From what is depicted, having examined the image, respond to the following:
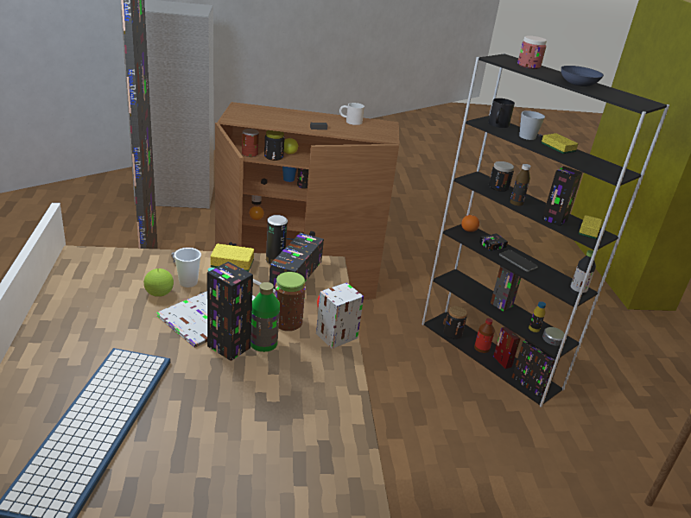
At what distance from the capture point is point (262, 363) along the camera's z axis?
4.717 ft

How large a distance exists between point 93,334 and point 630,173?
1801mm

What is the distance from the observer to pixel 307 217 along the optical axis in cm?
283.8

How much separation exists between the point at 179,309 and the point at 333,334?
0.38 m

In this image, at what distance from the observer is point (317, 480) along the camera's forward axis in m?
1.18

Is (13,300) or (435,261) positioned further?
(435,261)

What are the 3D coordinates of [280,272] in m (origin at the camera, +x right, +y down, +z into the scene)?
(-0.166, 0.034, 1.651)

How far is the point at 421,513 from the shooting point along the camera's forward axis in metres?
2.15

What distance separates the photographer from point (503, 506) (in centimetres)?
220.9

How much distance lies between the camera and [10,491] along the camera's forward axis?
3.525 ft

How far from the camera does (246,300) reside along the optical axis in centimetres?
139.1

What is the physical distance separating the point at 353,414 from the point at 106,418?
48.2 cm

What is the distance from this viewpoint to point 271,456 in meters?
1.22

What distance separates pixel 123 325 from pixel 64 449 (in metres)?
0.38

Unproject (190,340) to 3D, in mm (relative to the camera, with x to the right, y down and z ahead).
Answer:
(-350, 184, 1463)
